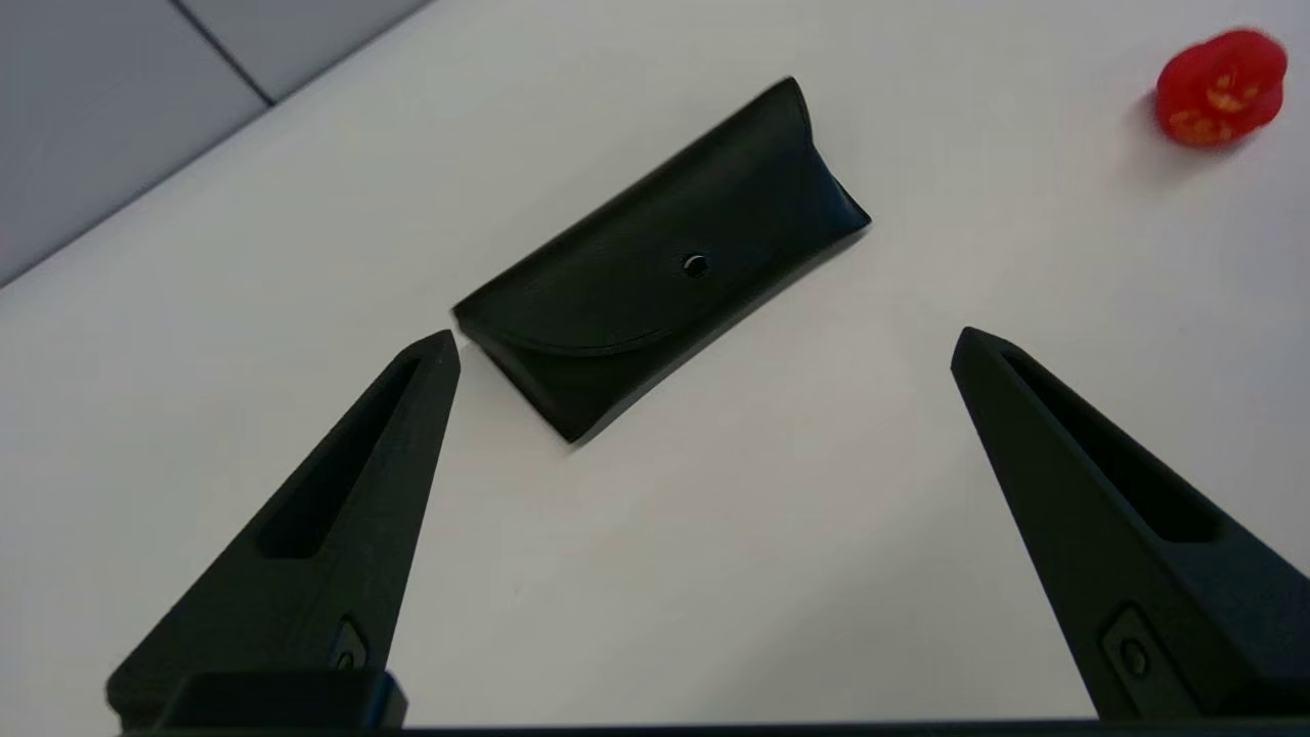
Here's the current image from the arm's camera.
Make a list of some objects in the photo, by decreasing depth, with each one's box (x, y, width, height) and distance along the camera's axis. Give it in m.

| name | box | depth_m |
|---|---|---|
| red toy | [1155, 29, 132, 119] | 0.272 |
| black leather glasses case | [453, 78, 417, 363] | 0.262 |

